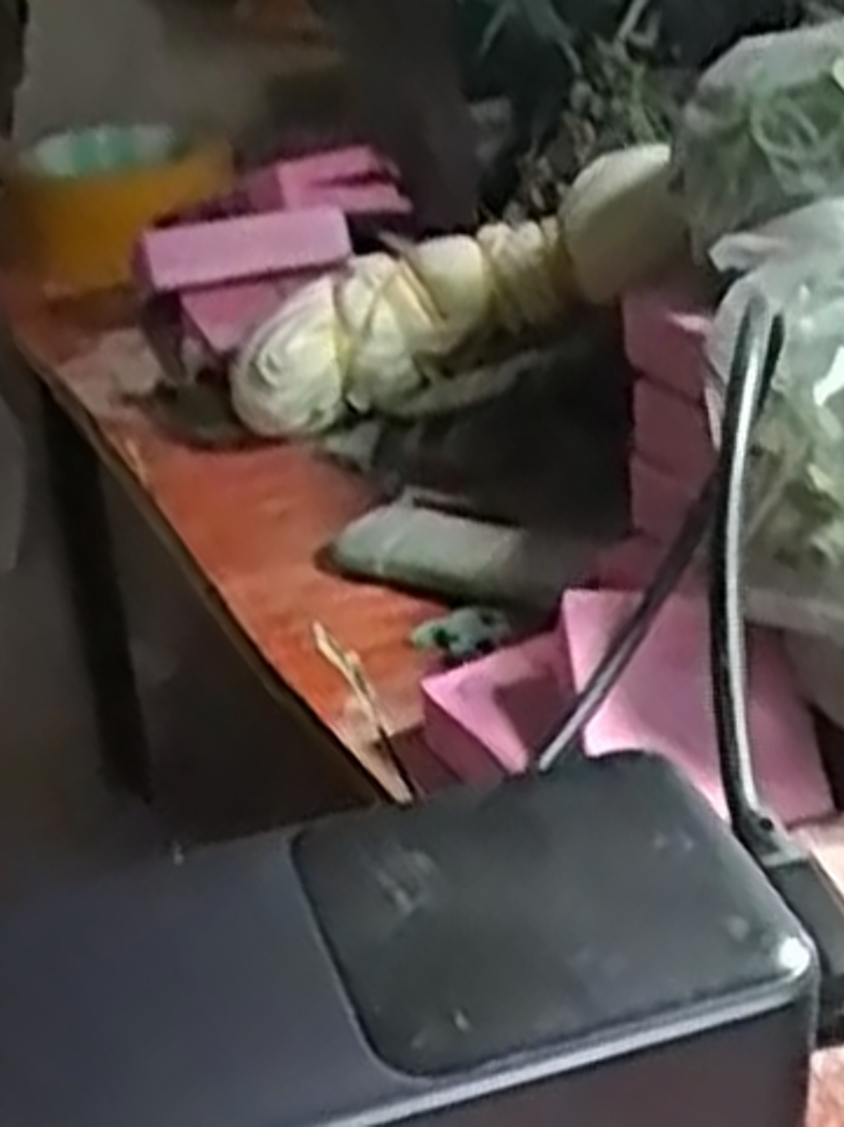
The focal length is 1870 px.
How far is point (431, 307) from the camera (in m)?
0.589
